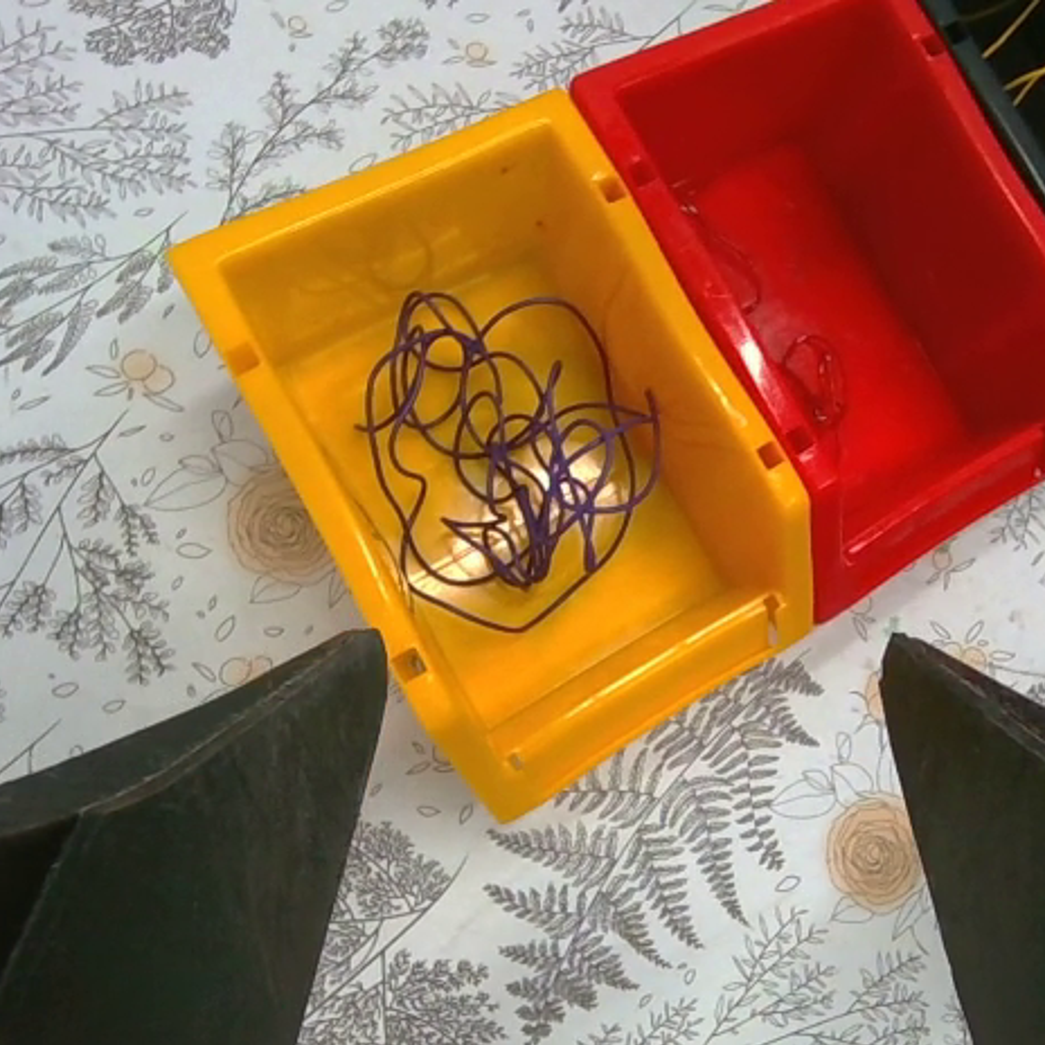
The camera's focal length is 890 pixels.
How about the yellow bin near (507, 212), does it exceed 0.06 meters across?
A) No
B) Yes
=> B
How long is the yellow bin near (507, 212) physically?
A) 0.298 meters
B) 0.108 meters
C) 0.179 meters
=> C
What's the z-distance of the yellow bin near (507, 212) from the camera?
A) 0.273 meters
B) 2.859 meters
C) 0.597 meters
D) 1.306 meters
=> A
please estimate depth for the red bin near (863, 248)
A) 0.106 meters
B) 0.349 meters
C) 0.192 meters
D) 0.058 meters
=> B
